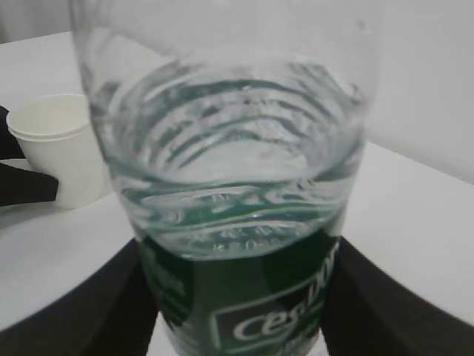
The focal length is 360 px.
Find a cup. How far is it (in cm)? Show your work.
Location: (56, 144)
Edges: (42, 97), (75, 208)
Apparent size = √((75 - 42)² + (208 - 97)²) = 116 px
Real size ≈ 10.6 cm
Depth = focal length × real size / apparent size = 360 × 10.6 / 116 = 32.9 cm
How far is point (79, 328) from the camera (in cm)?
6.5
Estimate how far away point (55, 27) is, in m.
0.876
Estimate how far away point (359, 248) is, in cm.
31.6
